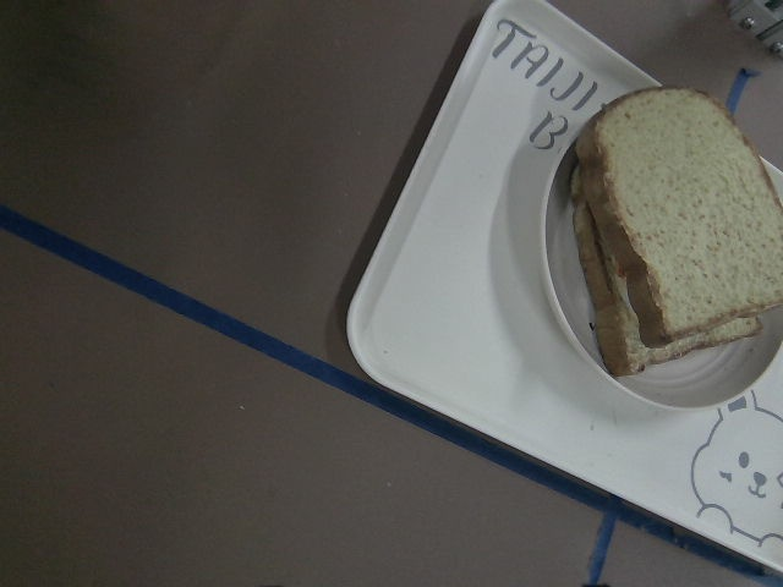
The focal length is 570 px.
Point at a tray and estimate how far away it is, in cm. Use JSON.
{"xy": [441, 319], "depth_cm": 32.9}
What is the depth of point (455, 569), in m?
0.316
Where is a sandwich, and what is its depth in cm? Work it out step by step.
Position in the image: (678, 220)
Opposite edges: (649, 90), (706, 348)
Apparent span = sqrt((706 - 649)^2 + (348 - 90)^2) = 264 px
True span: about 16.0 cm
Depth = focal length * true span / apparent span = 570 * 16.0 / 264 = 34.5 cm
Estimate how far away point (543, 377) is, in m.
0.345
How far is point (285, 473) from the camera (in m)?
0.295
